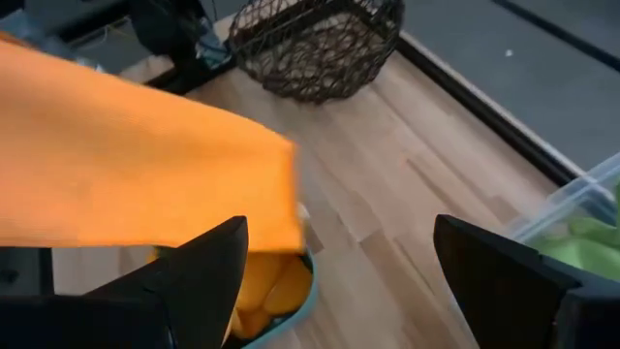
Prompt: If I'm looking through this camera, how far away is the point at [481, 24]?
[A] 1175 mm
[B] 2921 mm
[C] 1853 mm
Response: [C]

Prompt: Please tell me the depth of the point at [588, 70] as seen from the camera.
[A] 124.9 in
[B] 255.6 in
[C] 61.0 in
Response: [C]

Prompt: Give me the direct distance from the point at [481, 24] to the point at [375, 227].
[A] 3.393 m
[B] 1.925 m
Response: [B]

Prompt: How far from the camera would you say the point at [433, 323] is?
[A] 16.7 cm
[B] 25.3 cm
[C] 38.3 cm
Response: [C]

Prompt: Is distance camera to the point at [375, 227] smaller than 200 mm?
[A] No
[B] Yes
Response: [A]

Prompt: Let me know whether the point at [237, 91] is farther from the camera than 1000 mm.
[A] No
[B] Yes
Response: [A]

